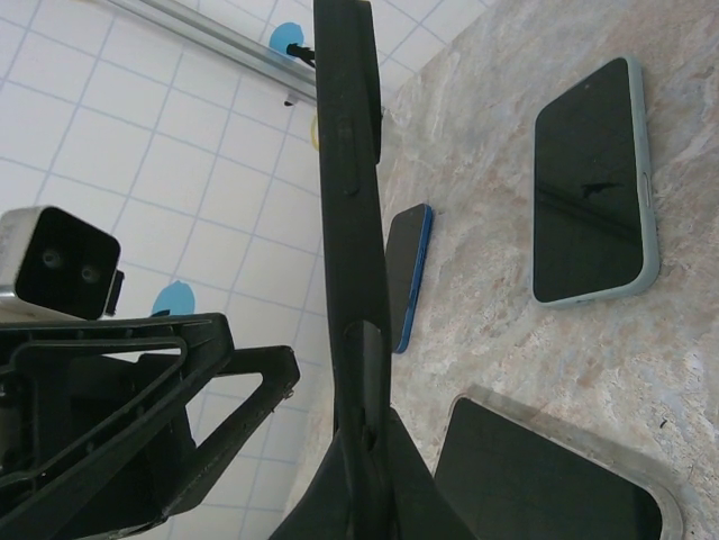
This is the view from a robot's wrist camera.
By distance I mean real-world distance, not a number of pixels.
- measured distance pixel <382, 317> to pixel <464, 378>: 0.272 meters
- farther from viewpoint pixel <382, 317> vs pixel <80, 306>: pixel <80, 306>
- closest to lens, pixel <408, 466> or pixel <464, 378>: pixel <408, 466>
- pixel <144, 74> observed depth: 0.574 meters
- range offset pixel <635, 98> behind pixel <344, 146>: 0.168 meters
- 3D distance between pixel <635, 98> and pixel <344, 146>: 0.240 meters
